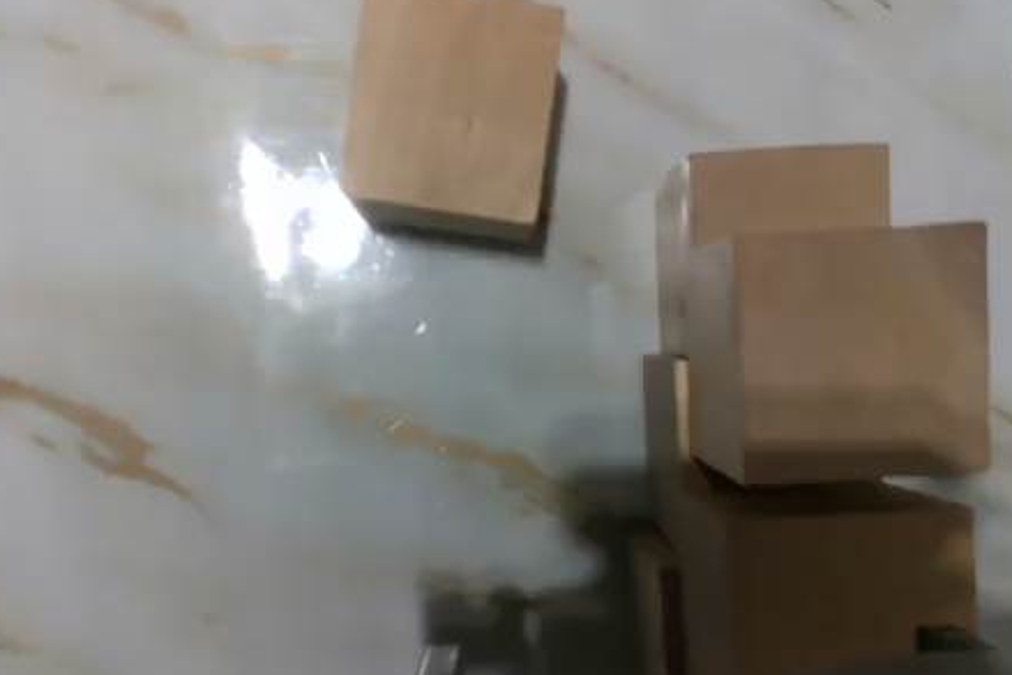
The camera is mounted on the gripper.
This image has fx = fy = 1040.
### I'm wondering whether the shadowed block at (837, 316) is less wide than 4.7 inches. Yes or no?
yes

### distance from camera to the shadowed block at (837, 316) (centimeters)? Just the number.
24.3

